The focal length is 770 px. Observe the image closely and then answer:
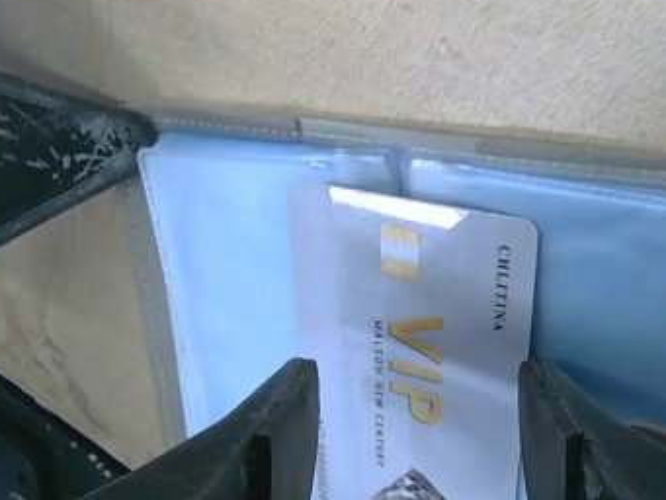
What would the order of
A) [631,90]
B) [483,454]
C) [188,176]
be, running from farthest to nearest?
[188,176] > [483,454] > [631,90]

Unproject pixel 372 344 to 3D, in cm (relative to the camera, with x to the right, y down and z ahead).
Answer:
(0.9, 2.1, 17.1)

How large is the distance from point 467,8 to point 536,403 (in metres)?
0.069

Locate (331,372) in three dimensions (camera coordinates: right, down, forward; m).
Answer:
(0.000, 0.029, 0.183)

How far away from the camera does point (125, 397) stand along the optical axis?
26.8cm

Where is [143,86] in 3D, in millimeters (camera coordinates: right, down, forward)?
(-46, -40, 198)

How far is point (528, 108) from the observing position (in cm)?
13.4

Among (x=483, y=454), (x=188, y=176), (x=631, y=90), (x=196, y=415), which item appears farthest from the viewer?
(x=196, y=415)

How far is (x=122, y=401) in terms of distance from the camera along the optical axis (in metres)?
0.270

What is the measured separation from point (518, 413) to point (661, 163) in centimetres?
5.6

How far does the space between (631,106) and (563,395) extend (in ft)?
0.159

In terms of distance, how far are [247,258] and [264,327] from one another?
18 millimetres

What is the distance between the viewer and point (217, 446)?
10.0 cm

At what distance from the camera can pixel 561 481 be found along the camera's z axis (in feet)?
0.319

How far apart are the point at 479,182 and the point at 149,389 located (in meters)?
0.154

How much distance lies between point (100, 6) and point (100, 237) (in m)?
0.070

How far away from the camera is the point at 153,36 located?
18.9cm

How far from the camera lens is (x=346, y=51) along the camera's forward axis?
0.508ft

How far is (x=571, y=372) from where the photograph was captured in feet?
0.469

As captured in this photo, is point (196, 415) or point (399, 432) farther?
point (196, 415)

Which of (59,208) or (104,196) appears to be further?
(104,196)

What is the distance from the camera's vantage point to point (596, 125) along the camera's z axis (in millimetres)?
127

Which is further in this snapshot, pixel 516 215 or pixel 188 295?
pixel 188 295
